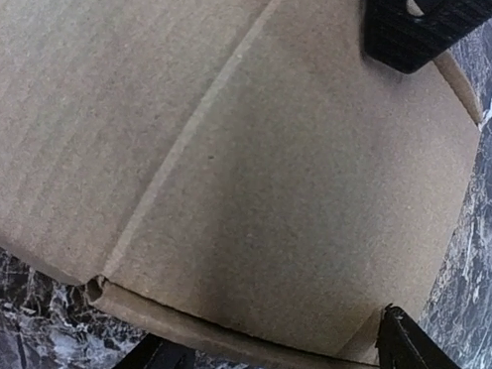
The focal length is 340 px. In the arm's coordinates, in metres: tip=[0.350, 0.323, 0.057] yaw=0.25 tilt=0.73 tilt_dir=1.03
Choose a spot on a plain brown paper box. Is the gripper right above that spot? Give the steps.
Plain brown paper box: at (198, 154)
Going straight down, the gripper lands at: (288, 324)
Gap right in the picture ≈ -0.032 m
Gap up in the picture ≈ 0.050 m
Picture right, in the arm's axes = (cos(yaw), sin(yaw)) = (cos(0.25), sin(0.25)) = (0.969, 0.247)
Picture up, in the arm's axes = (-sin(yaw), cos(yaw)) = (-0.247, 0.969)
Move = gap right * picture right + gap up * picture up = -0.032 * (0.969, 0.247) + 0.050 * (-0.247, 0.969) = (-0.043, 0.041) m
New position = tip + move = (0.350, 0.323) + (-0.043, 0.041) = (0.307, 0.364) m
Distance to move = sqrt((-0.043)^2 + 0.041^2) = 0.059 m
Lined up (within 0.02 m)? 0.059 >= 0.02, so no
